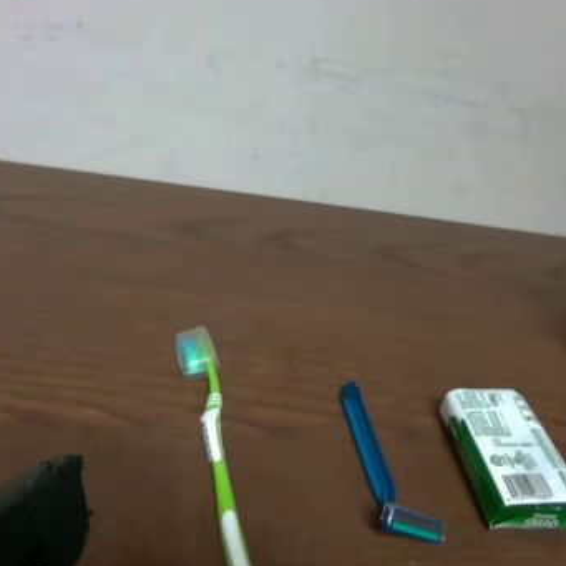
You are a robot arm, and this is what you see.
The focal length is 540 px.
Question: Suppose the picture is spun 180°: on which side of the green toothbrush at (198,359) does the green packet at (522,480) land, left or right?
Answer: left

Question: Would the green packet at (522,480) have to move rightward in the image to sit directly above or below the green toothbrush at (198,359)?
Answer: no

